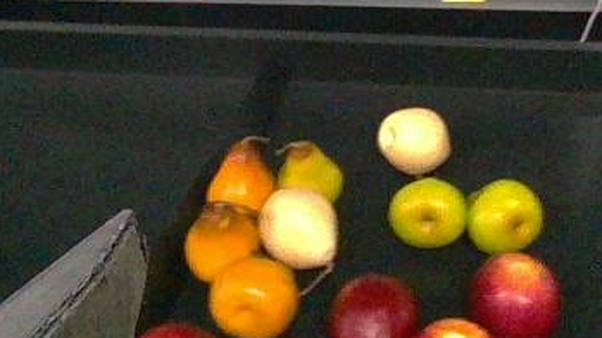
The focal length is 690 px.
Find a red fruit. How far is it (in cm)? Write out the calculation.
Position in the image: (375, 309)
Endpoints: (331, 317), (411, 337)
Apparent size = sqrt((411 - 331)^2 + (337 - 317)^2) = 82 px
Actual size ≈ 7.0 cm
Distance = focal length * actual size / apparent size = 690 * 7.0 / 82 = 58.9 cm
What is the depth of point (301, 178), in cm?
75.7
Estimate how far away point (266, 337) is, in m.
0.598
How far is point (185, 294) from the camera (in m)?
0.663
